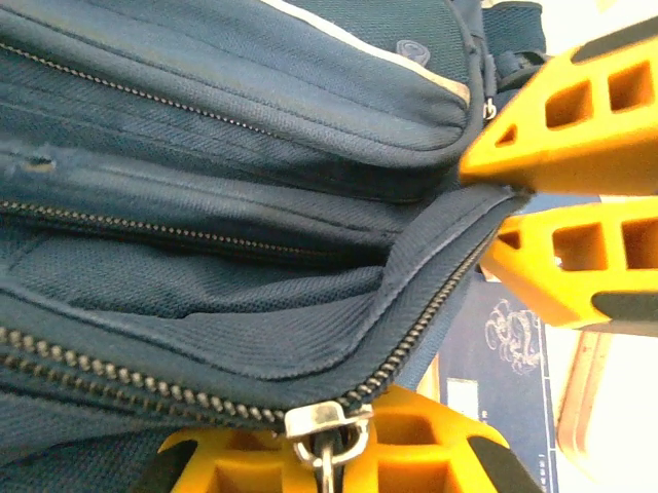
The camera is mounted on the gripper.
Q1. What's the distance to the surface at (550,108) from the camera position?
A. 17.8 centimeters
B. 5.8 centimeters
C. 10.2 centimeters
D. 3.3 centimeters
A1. C.

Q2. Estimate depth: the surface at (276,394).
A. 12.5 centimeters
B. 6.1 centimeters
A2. B.

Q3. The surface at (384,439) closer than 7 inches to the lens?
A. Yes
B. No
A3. A.

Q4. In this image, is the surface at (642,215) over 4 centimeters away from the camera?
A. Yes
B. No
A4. A.

